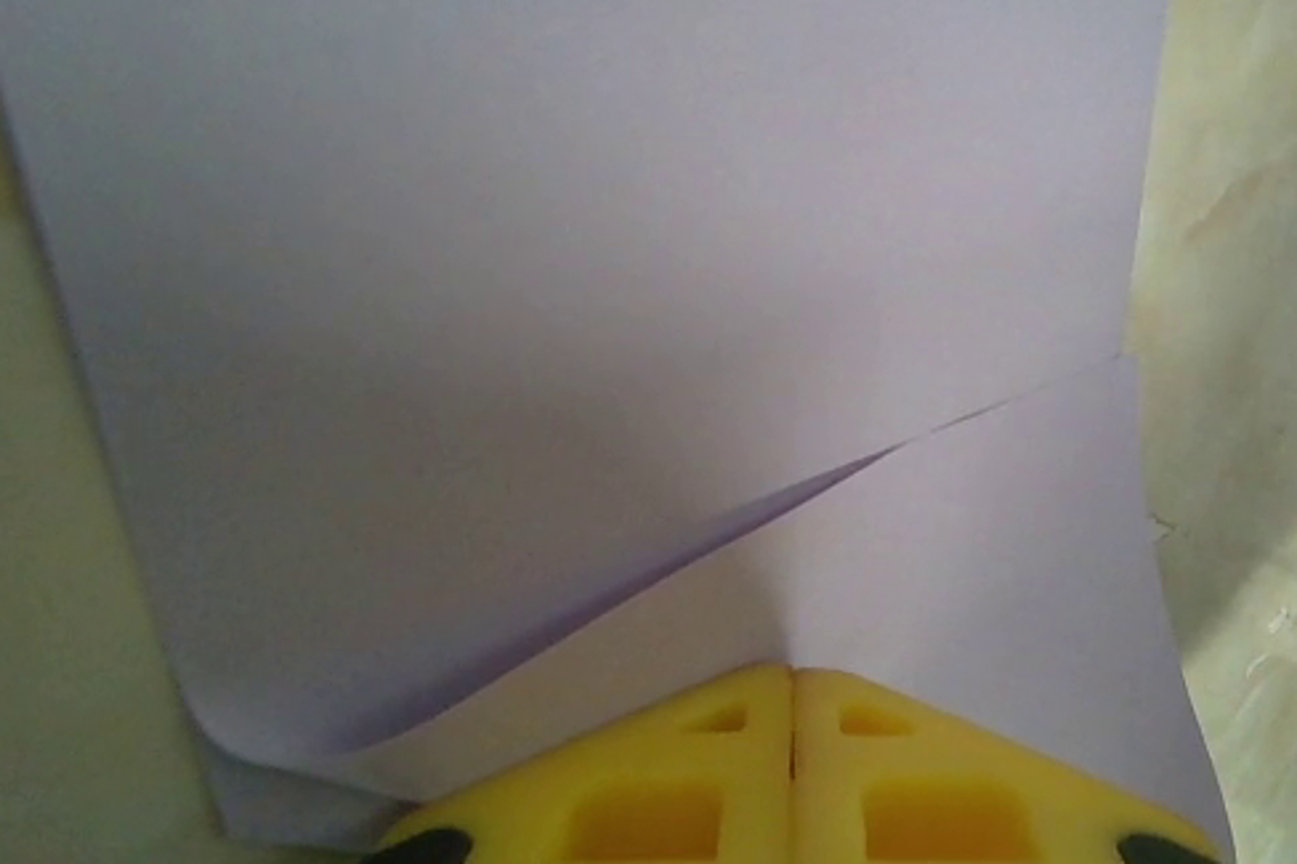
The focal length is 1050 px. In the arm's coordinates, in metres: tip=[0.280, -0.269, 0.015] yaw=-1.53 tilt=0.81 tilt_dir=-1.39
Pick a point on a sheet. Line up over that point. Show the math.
Sheet: pixel (617, 94)
Where the gripper would land: (777, 713)
Offset right in the picture: about -0.016 m
Offset up in the picture: about 0.057 m
Picture right, in the arm's axes = (cos(yaw), sin(yaw)) = (cos(-1.53), sin(-1.53)) = (0.041, -0.999)
Picture up, in the arm's axes = (-sin(yaw), cos(yaw)) = (0.999, 0.041)
Move = offset right * picture right + offset up * picture up = -0.016 * (0.041, -0.999) + 0.057 * (0.999, 0.041) = (0.056, 0.018) m
Goal = tip + move = (0.280, -0.269) + (0.056, 0.018) = (0.336, -0.251) m
Distance to move = sqrt(0.056^2 + 0.018^2) = 0.059 m
Already lined up (within 0.02 m)? 0.059 >= 0.02, so no
